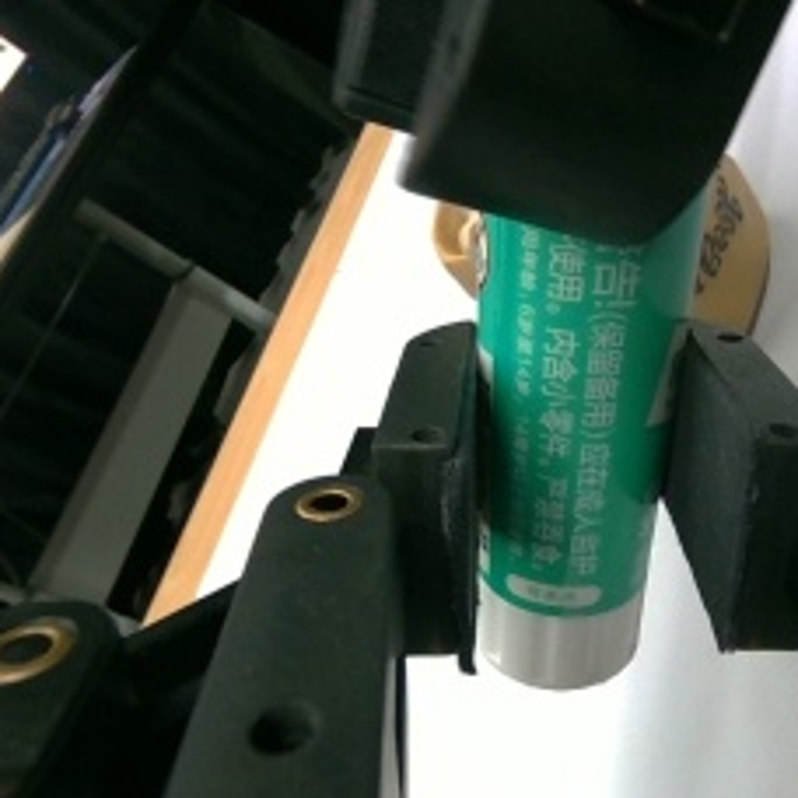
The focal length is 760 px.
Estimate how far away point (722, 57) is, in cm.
5.5
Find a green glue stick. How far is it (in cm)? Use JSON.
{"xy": [582, 309], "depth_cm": 8.7}
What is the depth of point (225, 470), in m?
0.47
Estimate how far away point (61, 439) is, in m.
1.88
